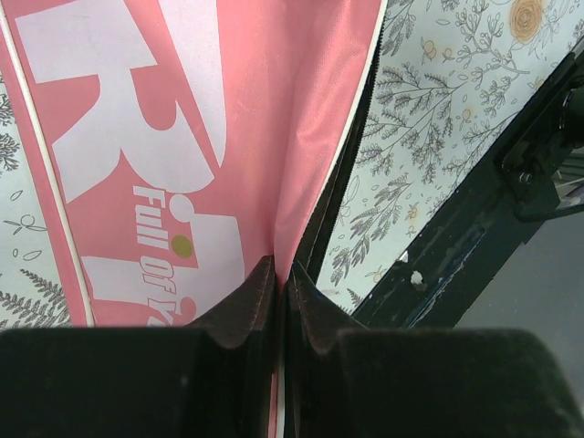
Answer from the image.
The nearer to the camera, of pixel 411,136 and pixel 273,132, is pixel 273,132.
From the camera's viewpoint, the closer of pixel 46,265 and pixel 318,176 is pixel 318,176.
The distance from pixel 46,265 to pixel 318,176 is eighteen centimetres.
The camera is separated from pixel 189,368 by four centimetres.
